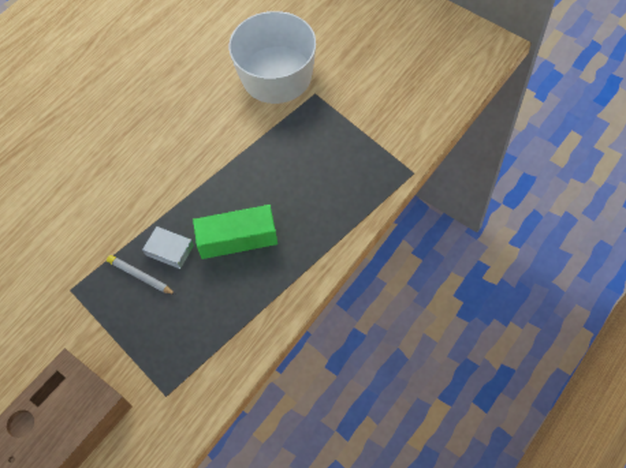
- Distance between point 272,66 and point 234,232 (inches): 12.6
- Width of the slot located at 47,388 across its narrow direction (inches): 0.6
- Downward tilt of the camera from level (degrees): 63
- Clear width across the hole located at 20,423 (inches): 1.3
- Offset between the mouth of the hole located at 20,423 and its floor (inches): 0.4
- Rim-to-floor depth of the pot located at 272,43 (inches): 2.6
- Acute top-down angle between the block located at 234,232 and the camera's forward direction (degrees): 84
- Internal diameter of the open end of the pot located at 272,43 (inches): 5.0
